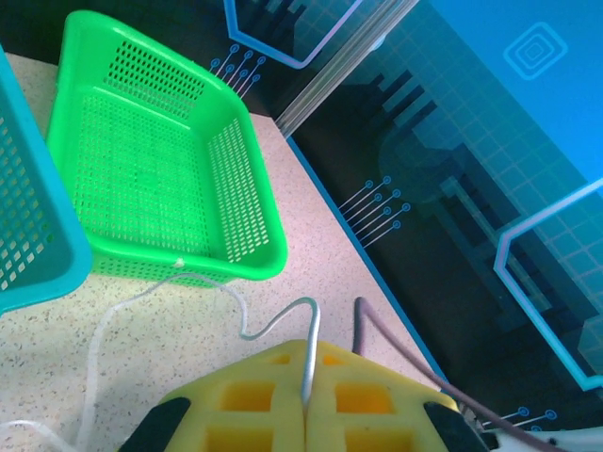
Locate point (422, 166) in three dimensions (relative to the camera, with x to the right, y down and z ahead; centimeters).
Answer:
(25.0, -12.2, 75.6)

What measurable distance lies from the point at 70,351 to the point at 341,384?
33.4 centimetres

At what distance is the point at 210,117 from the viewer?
61.0 centimetres

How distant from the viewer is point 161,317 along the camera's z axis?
395mm

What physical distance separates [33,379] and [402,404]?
337mm

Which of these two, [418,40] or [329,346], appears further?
[418,40]

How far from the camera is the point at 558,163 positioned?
625 millimetres

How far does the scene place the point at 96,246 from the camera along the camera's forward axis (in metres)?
0.286

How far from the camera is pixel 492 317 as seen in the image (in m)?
0.699

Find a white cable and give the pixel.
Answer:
(309,353)

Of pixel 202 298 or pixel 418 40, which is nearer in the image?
pixel 202 298

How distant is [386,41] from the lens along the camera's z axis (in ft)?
2.541

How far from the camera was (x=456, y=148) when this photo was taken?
2.348 feet

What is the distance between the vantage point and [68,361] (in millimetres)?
312

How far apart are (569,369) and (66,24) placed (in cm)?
91.1

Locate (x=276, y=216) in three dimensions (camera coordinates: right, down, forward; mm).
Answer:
(-32, -12, 480)

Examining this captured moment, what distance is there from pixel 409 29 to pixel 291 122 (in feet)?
1.075

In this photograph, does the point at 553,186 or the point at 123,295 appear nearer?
the point at 123,295
